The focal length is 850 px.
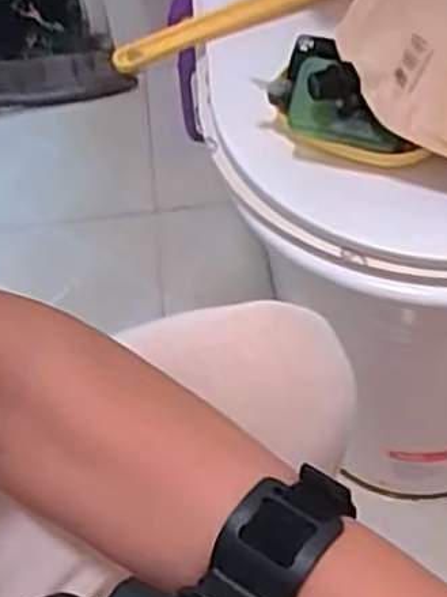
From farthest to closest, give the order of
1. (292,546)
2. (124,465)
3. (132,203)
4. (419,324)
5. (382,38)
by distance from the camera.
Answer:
(132,203) → (419,324) → (382,38) → (124,465) → (292,546)

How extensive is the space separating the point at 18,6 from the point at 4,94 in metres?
0.148

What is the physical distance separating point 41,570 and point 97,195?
86.2cm

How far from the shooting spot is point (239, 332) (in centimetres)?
41.0

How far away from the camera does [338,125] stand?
22.03 inches

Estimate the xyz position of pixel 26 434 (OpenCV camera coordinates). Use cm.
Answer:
(-7.6, 5.3, 33.3)

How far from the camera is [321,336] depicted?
1.363 ft

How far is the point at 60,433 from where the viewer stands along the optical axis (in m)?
0.330

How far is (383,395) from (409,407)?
3.3 centimetres

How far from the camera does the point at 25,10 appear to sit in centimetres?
135.4

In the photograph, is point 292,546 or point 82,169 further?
point 82,169

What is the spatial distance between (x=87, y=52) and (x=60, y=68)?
0.150 feet

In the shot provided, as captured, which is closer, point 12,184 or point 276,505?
point 276,505

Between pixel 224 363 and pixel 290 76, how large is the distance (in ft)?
0.905

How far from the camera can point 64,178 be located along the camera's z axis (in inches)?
48.10

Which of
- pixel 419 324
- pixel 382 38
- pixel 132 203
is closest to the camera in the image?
pixel 382 38

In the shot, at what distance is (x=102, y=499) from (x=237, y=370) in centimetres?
10.0

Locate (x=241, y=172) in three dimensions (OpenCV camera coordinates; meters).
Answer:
(0.013, -0.085, 0.604)

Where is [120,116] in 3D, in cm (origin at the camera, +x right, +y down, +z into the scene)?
(-13.8, -24.4, 123.9)

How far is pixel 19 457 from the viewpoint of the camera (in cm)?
33.6

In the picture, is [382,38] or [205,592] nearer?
[205,592]

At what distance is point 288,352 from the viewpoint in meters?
0.407

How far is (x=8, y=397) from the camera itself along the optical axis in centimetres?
33.1
